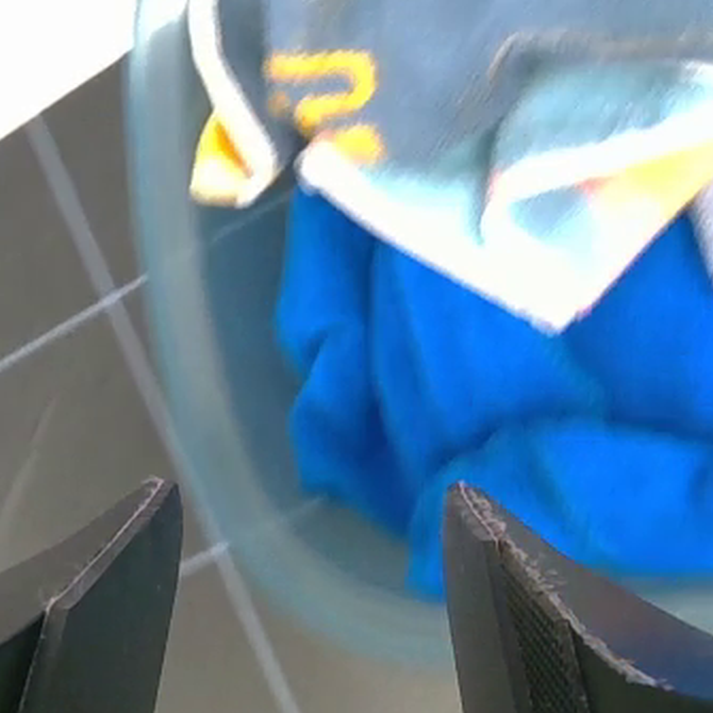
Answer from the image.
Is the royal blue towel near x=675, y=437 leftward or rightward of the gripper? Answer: right
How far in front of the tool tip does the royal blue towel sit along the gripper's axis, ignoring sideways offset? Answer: approximately 0.059 meters
